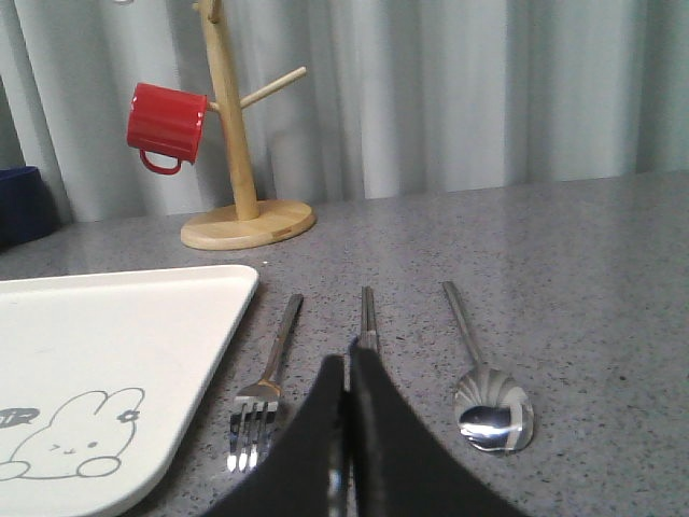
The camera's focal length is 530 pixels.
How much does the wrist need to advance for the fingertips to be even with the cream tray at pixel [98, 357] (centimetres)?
20.7

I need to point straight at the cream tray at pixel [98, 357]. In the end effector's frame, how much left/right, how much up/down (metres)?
left 0.165, then down 0.122

